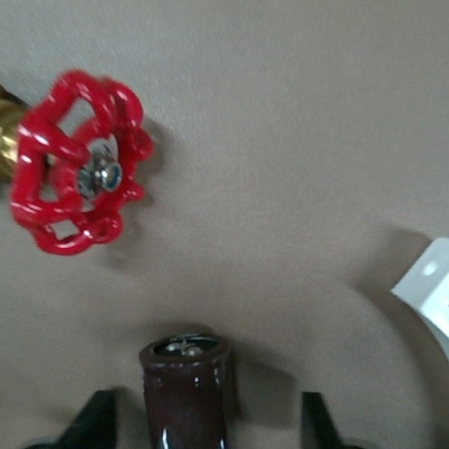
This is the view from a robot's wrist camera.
<question>From where the fingers are now, what move reaches the red-handled brass valve at (54, 156)? Give all three directions. Report lengths in centimetres. No need to be exact. Reply in plain English.</question>
<answer>Measured from the fingertips in the gripper frame, the red-handled brass valve at (54, 156) lies 3 centimeters to the left, 9 centimeters up and 5 centimeters back.</answer>
<question>From where the fingers are now, what move reaches the dark brown cylindrical electrolytic capacitor at (192, 418)? Give all three directions. Report lengths in centimetres. No need to be exact. Reply in plain English.</question>
<answer>Measured from the fingertips in the gripper frame, the dark brown cylindrical electrolytic capacitor at (192, 418) lies 0 centimeters to the left, 2 centimeters up and 3 centimeters back.</answer>
